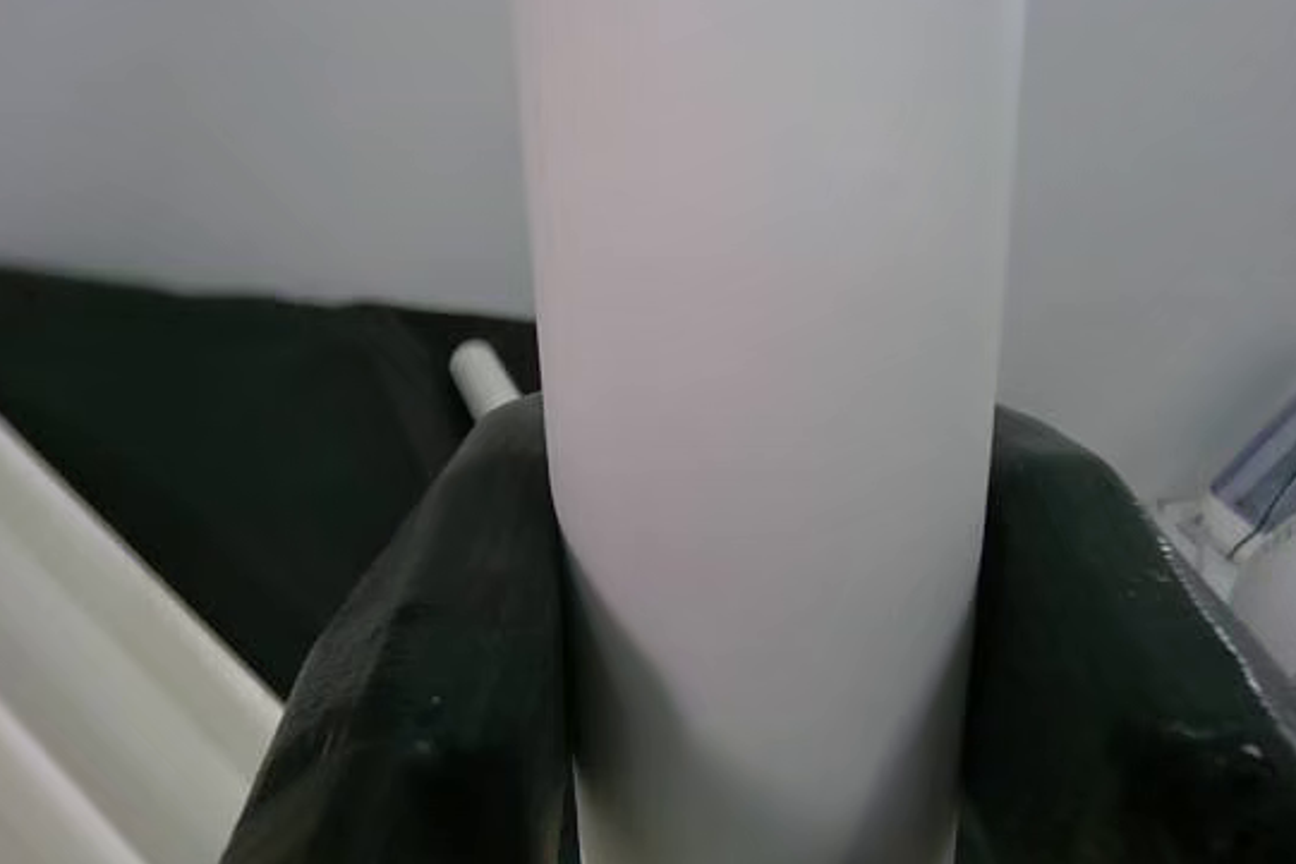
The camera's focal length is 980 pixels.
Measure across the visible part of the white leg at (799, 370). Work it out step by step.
Physical size ≈ 3.1 cm
Endpoints: (544, 370), (995, 370)
Size in pixels = 995 - 544 = 451 px
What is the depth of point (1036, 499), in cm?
6.8
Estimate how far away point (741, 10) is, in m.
0.057
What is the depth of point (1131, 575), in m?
0.061
